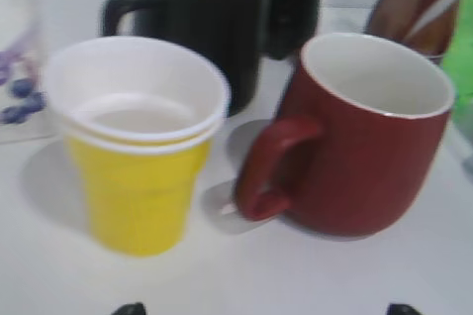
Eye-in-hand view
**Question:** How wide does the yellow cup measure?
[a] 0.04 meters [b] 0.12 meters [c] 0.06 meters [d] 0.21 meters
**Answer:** c

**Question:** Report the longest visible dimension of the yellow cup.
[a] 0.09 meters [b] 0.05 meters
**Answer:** a

